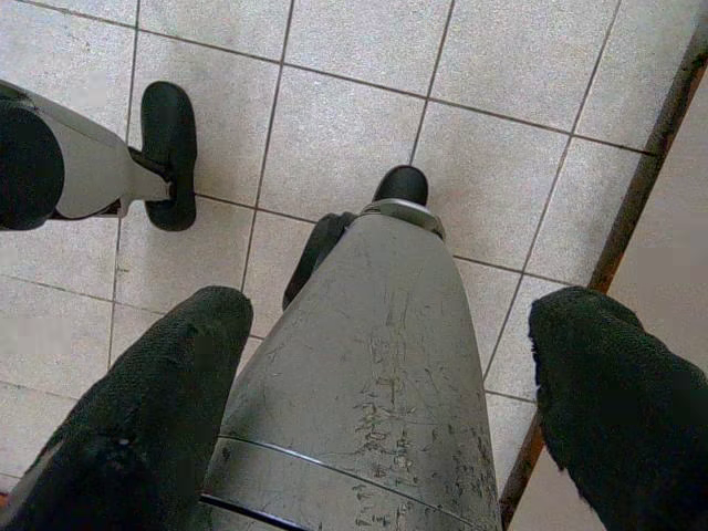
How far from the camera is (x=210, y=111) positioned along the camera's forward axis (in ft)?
1.889

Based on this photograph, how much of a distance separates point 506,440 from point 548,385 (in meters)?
0.662

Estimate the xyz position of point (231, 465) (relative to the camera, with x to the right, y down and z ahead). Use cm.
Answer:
(-2.6, 4.3, 9.4)

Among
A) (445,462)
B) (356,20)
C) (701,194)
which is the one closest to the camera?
(445,462)

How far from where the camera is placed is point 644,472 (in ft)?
0.213

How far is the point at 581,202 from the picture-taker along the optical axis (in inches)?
22.42

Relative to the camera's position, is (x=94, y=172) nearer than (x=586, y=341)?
No

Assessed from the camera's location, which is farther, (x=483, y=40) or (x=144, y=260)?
(x=144, y=260)

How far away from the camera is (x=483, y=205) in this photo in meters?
0.580

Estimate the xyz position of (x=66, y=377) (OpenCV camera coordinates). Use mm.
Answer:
(-464, 190, 722)

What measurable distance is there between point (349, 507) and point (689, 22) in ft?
2.107

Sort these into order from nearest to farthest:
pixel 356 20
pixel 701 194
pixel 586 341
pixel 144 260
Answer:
1. pixel 586 341
2. pixel 701 194
3. pixel 356 20
4. pixel 144 260

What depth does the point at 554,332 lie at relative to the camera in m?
0.089

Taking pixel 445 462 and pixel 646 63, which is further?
pixel 646 63

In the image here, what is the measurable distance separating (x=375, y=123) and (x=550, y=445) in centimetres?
51.8

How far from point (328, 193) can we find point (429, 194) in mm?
133

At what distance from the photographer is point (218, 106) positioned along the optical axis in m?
0.573

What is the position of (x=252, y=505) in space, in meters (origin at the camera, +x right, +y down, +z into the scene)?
(-0.020, 0.047, 0.087)

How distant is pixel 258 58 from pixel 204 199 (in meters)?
0.196

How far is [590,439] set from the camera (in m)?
0.077

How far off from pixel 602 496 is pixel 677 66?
0.611 meters

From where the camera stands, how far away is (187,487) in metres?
0.072

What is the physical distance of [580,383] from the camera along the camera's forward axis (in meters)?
0.080
